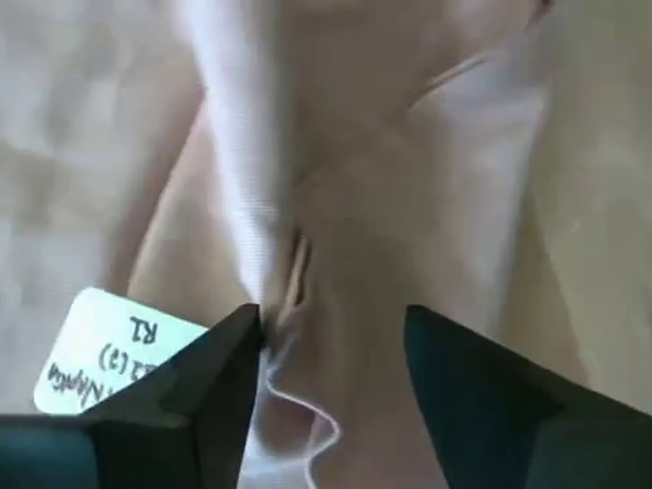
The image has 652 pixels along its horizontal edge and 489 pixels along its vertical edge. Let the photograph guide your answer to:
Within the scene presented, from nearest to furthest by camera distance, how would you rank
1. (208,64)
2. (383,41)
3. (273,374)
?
(273,374) → (208,64) → (383,41)

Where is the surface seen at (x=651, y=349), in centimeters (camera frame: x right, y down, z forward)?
(10.6, 3.4, 15.0)

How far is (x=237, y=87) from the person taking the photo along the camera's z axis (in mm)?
128

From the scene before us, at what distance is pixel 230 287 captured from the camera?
0.124 metres

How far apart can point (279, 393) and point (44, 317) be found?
73 millimetres

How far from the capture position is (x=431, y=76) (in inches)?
6.06

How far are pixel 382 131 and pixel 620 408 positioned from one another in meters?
0.105

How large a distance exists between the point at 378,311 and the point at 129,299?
72mm

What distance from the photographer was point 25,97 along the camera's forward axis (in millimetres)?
137

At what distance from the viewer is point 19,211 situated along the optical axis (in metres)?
0.129

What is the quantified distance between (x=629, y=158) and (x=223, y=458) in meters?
0.170

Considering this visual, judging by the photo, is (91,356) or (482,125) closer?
(91,356)

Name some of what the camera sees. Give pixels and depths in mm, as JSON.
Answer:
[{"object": "white sewn-in label", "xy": [114, 359], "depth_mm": 115}]

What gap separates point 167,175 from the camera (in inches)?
5.43

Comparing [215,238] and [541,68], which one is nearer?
[215,238]

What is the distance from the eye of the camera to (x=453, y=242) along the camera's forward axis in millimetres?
141

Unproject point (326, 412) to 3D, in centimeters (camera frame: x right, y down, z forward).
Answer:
(0.0, 4.5, 11.7)

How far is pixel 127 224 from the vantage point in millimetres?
133
